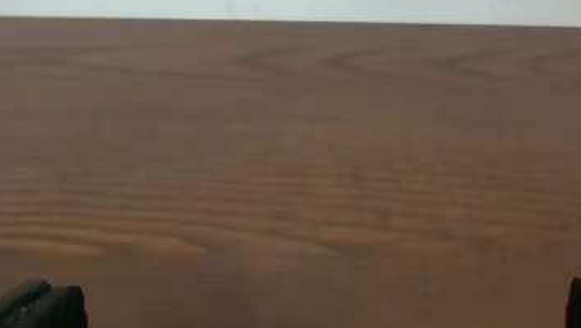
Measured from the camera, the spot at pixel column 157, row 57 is 52.4 cm away.
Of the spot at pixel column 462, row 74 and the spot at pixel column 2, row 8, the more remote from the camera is the spot at pixel column 2, row 8.
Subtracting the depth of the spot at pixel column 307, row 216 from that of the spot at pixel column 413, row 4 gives 23.3 cm.
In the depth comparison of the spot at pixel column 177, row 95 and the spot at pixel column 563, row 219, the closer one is the spot at pixel column 563, row 219.
